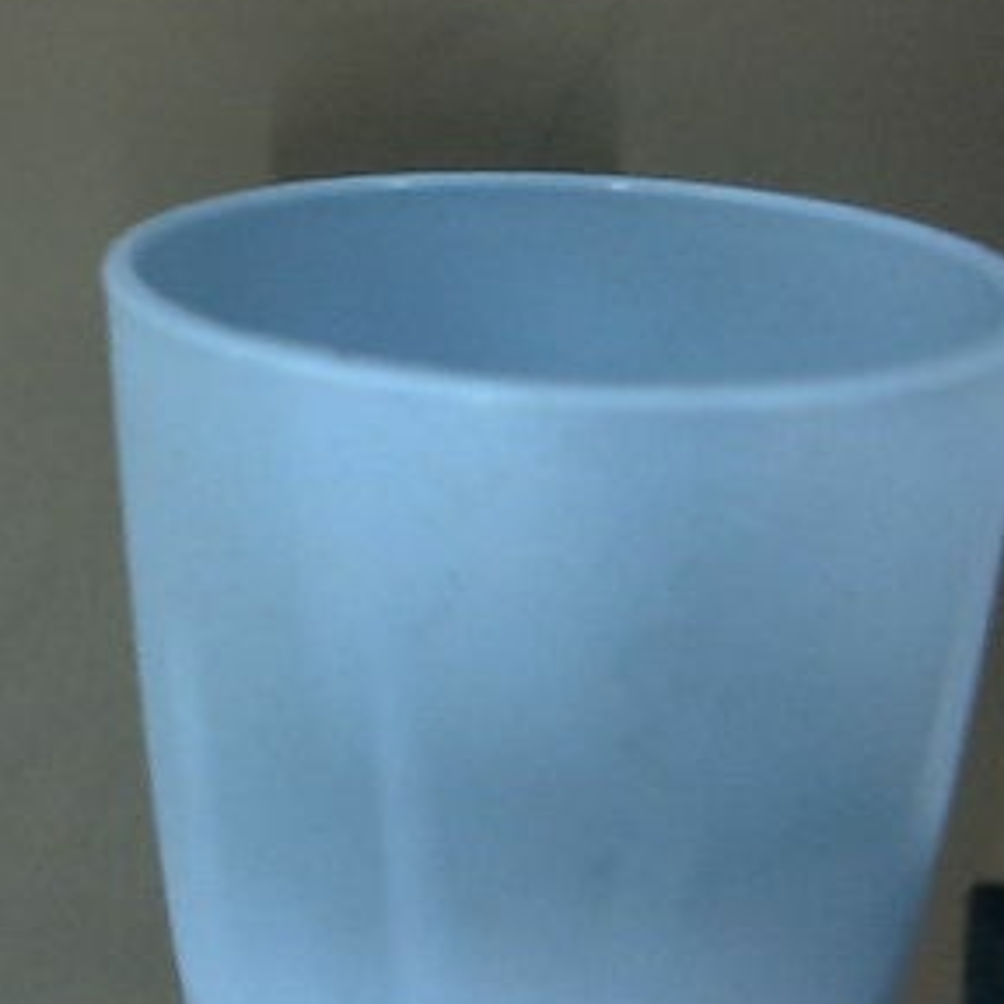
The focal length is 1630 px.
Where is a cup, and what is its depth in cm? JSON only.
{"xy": [578, 655], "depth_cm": 12.7}
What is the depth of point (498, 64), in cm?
18.0
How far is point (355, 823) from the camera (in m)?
0.134
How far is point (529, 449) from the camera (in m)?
0.124
